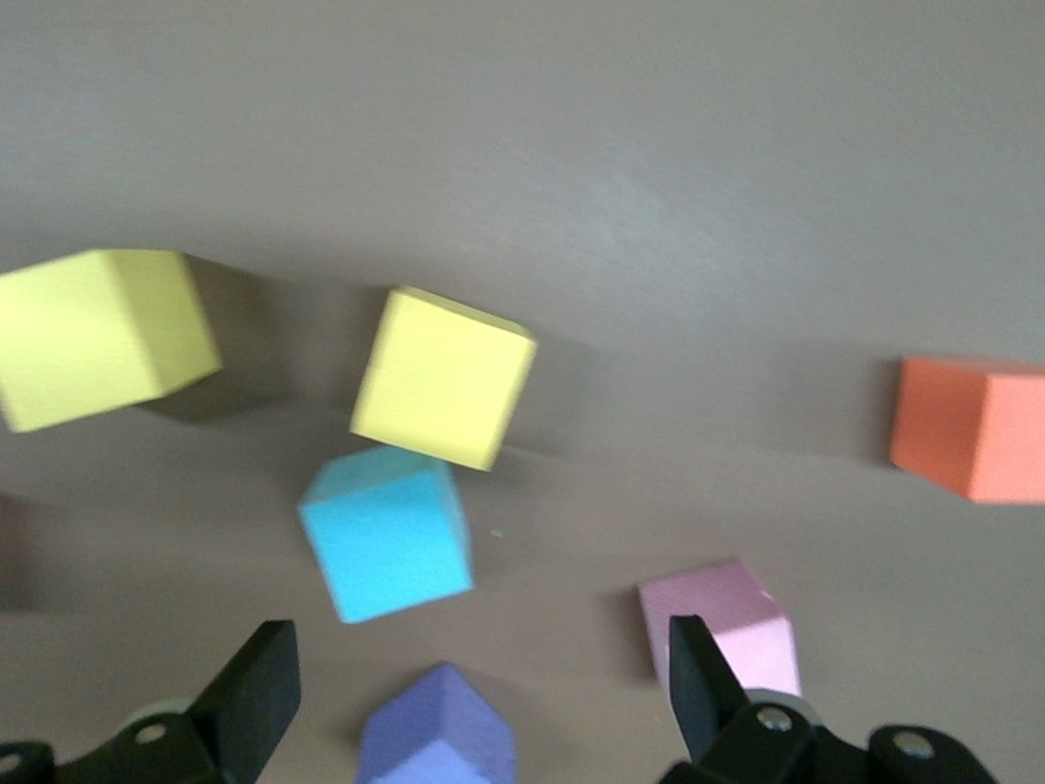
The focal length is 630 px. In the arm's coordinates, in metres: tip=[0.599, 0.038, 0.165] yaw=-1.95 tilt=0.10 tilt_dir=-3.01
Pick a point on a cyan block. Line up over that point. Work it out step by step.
Cyan block: at (387, 533)
Spot straight below the gripper: (486, 444)
Gap right in the image ≈ -0.043 m
Gap up in the image ≈ -0.020 m
Image right, in the arm's axes = (cos(yaw), sin(yaw)) = (cos(-1.95), sin(-1.95)) = (-0.370, -0.929)
Image up, in the arm's axes = (-sin(yaw), cos(yaw)) = (0.929, -0.370)
Move = gap right × image right + gap up × image up = -0.043 × (-0.370, -0.929) + (-0.020) × (0.929, -0.370) = (-0.003, 0.047) m
Goal = tip + move = (0.599, 0.038) + (-0.003, 0.047) = (0.596, 0.085) m
Distance to move = √((-0.003)² + 0.047²) = 0.047 m
Already lined up (within 0.02 m)? 0.047 ≥ 0.02, so no
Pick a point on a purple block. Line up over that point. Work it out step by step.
Purple block: at (436, 735)
Spot straight below the gripper: (486, 444)
Gap right in the image ≈ -0.028 m
Gap up in the image ≈ -0.133 m
Image right, in the arm's axes = (cos(yaw), sin(yaw)) = (cos(-1.95), sin(-1.95)) = (-0.370, -0.929)
Image up, in the arm's axes = (-sin(yaw), cos(yaw)) = (0.929, -0.370)
Move = gap right × image right + gap up × image up = -0.028 × (-0.370, -0.929) + (-0.133) × (0.929, -0.370) = (-0.113, 0.075) m
Goal = tip + move = (0.599, 0.038) + (-0.113, 0.075) = (0.486, 0.113) m
Distance to move = √((-0.113)² + 0.075²) = 0.136 m
Already lined up (within 0.02 m)? 0.136 ≥ 0.02, so no
